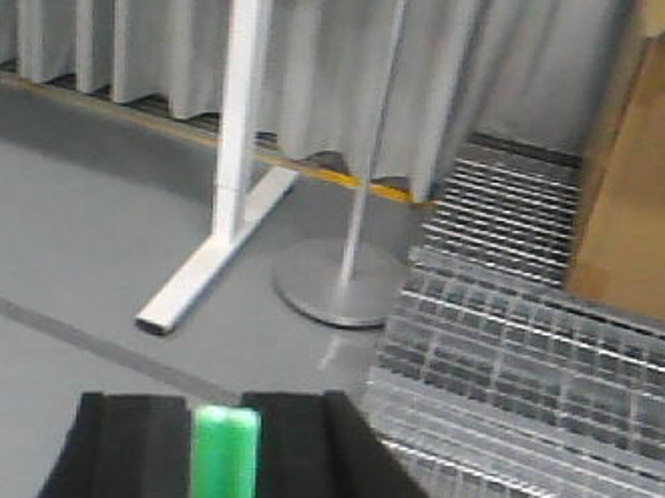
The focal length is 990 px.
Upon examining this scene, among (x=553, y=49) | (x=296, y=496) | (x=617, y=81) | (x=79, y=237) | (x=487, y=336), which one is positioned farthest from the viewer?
(x=553, y=49)

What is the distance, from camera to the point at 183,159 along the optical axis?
229.9 centimetres

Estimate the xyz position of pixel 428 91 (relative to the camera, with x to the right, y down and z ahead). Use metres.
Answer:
(0.204, -0.337, 2.138)

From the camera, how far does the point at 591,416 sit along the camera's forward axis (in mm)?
1562

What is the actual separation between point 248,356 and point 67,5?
3.717 feet

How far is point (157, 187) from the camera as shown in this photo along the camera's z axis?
217.1 cm

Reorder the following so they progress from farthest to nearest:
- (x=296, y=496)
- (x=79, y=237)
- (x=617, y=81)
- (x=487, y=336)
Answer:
(x=79, y=237)
(x=617, y=81)
(x=487, y=336)
(x=296, y=496)

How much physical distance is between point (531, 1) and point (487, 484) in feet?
3.440

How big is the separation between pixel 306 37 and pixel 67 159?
2.007 ft

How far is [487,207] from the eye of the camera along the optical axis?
6.256 ft

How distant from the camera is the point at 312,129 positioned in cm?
232.3

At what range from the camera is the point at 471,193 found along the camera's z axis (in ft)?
6.380

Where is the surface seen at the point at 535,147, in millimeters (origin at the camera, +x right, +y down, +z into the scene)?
(443, -226, 2253)

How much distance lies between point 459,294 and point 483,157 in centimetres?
47.4

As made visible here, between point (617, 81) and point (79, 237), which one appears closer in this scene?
point (617, 81)

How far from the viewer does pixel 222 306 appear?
6.083ft

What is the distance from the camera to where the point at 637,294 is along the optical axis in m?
1.634

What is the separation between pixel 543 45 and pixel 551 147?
0.239 m

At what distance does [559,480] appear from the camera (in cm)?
153.9

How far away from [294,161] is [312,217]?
8.84 inches

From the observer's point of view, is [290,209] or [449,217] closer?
[449,217]

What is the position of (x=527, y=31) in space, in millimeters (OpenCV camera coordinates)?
(409, -464, 2152)
